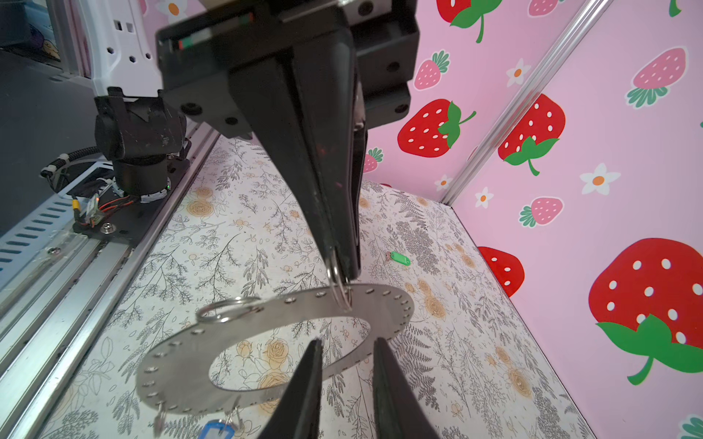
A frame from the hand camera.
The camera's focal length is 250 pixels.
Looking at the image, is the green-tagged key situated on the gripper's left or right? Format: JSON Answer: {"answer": "right"}
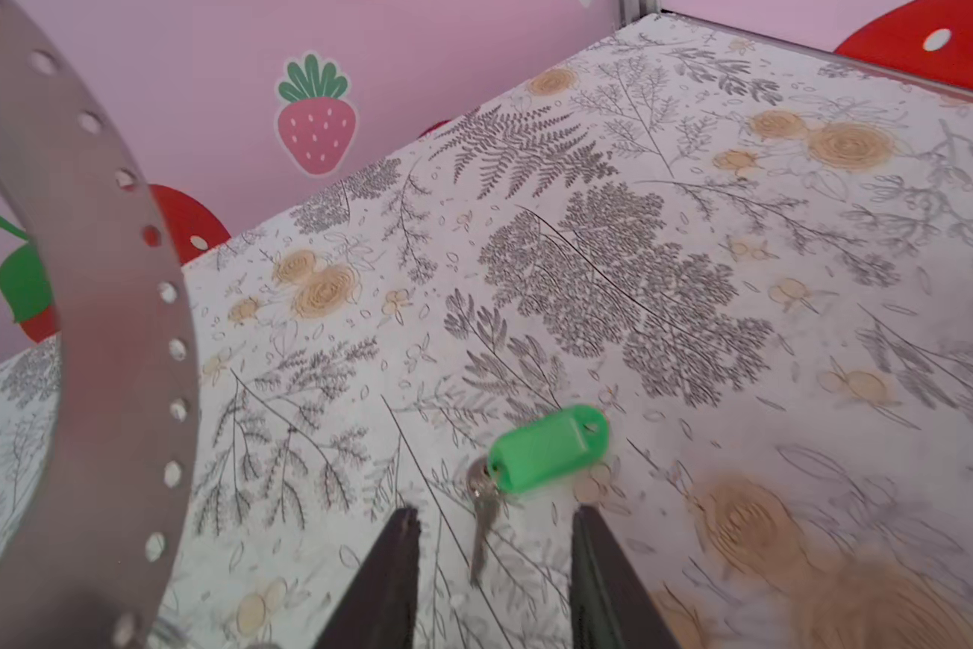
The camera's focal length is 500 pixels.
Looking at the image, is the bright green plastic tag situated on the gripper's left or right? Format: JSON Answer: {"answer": "right"}
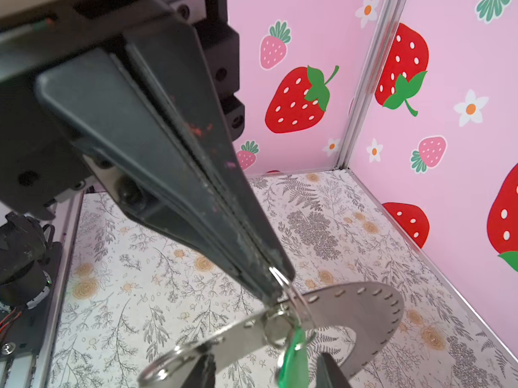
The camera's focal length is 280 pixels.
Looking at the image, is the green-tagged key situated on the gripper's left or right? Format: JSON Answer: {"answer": "right"}
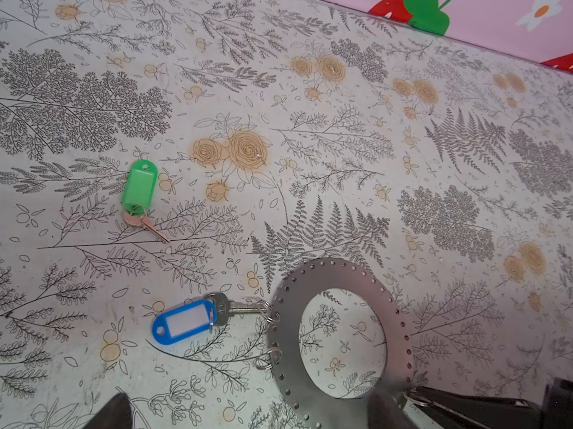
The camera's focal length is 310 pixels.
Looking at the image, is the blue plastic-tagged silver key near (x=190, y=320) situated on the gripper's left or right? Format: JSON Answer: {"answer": "left"}
